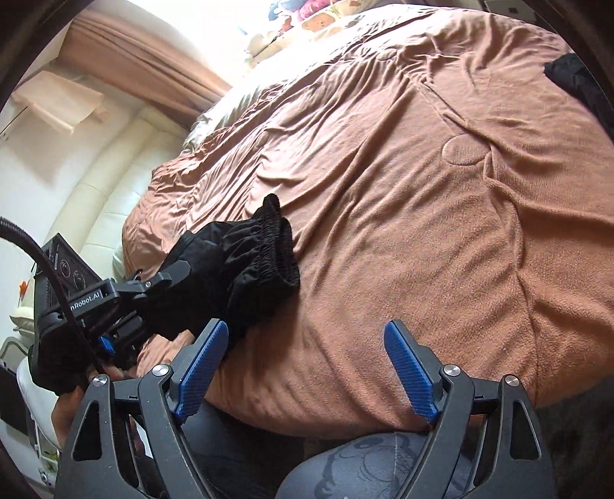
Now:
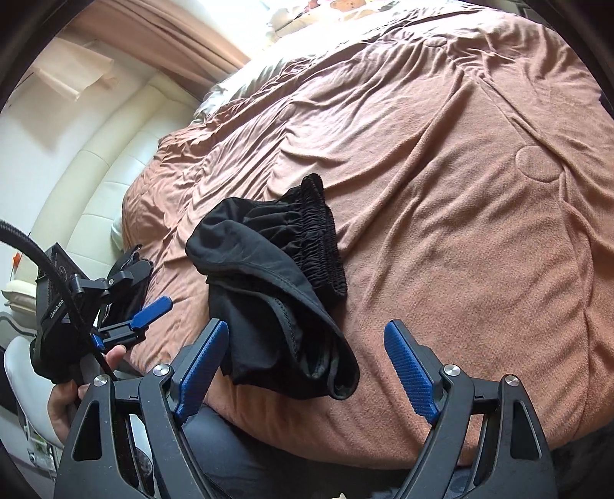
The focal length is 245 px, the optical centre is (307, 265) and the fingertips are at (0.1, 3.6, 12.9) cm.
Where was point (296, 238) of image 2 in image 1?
[257, 244]
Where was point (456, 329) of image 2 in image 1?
[382, 302]
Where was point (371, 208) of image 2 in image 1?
[317, 215]
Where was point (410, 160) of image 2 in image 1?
[348, 171]
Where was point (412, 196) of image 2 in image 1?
[348, 201]
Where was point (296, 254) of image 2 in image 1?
[255, 257]
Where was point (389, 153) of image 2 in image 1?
[334, 168]
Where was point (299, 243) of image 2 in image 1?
[258, 248]
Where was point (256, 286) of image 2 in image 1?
[226, 289]
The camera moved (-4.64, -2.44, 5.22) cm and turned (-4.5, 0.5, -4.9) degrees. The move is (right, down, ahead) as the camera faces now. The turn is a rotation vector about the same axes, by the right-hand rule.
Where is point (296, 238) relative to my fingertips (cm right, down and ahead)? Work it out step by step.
Same point in image 1: (257, 244)
Lens distortion: small
Without the rotation = (257, 244) rotated by (4.5, -0.5, 4.9) degrees = (257, 220)
Parallax in x = 257 - 296 = -39 px
Pixels from centre = 257 - 307 = -50 px
Depth = (focal length * move right - pixels from centre * move ahead) / parallax = (245 * (-4.64) - (-50) * 5.22) / (-39) = (-1136.8 - (-261)) / (-39) = -875.8 / (-39) = 22.5 cm
Right of the camera = (x - centre x) * depth / focal length = (296 - 307) * 22.5 / 245 = -1.0 cm
Down from the camera = (y - centre y) * depth / focal length = (238 - 265) * 22.5 / 245 = -2.5 cm
Offset = (right, down, depth) - fingertips = (-1.0, -2.5, 22.5) - (0.1, 3.6, 12.9) = (-1.1, -6.1, 9.6) cm
If I closed now, would that point be between the fingertips? no
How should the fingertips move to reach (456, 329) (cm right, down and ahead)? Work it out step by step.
Same point in image 1: (382, 302)
Lens distortion: too large to triangulate
Estimated depth ~ 14.4 cm
Right of the camera ~ 10.4 cm
Down from the camera ~ 4.5 cm
Offset = (right, down, depth) - fingertips = (10.4, 4.5, 14.4) - (0.1, 3.6, 12.9) = (10.3, 0.9, 1.5) cm
If I closed now, would that point be between the fingertips? no
